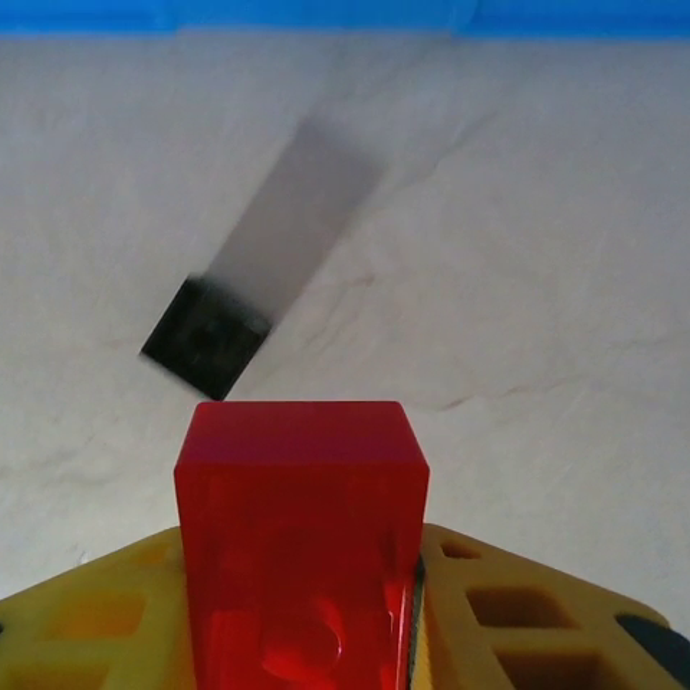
If the photo were rotated a quarter turn counterclockwise, would the small black squarish plastic brick seen at x=207, y=337 end up nearer the bottom or top?
A: bottom
B: top
A: bottom
Pushing the small black squarish plastic brick seen at x=207, y=337 rightward: does that bring it nearer the image centre?
A: yes
B: no
A: yes
With image rows numbered from the top starting at zero, is the row number of the single-stud cube seen at x=304, y=495 larger than that of the small black squarish plastic brick seen at x=207, y=337?
A: no
B: yes
B: yes
First claim: the single-stud cube seen at x=304, y=495 is not nearer the camera than the small black squarish plastic brick seen at x=207, y=337. Second claim: the small black squarish plastic brick seen at x=207, y=337 is not nearer the camera than the single-stud cube seen at x=304, y=495. Which is accurate, the first claim or the second claim?
A: the first claim
B: the second claim
B: the second claim
